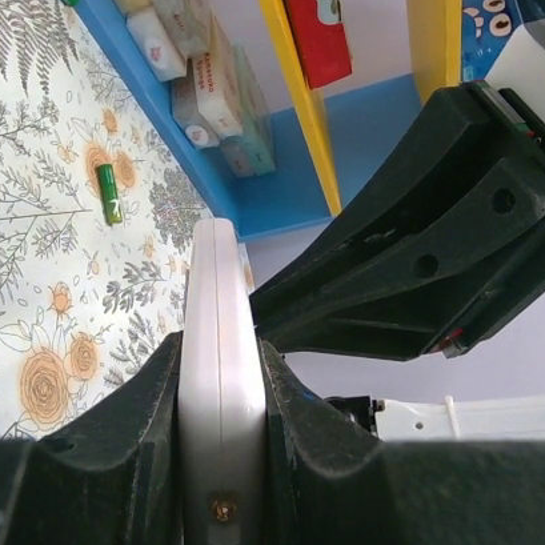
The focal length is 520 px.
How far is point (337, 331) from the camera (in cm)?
22.0
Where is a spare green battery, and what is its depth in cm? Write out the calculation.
Location: (108, 192)
Edges: (103, 164), (114, 222)
Span in pixels = √((114 − 103)² + (222 − 164)²) = 59 px
Real span ≈ 4.3 cm
Distance from the camera = focal length × real span / span in pixels = 520 × 4.3 / 59 = 37.9 cm
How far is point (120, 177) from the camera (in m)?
0.41
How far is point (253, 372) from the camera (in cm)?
10.2
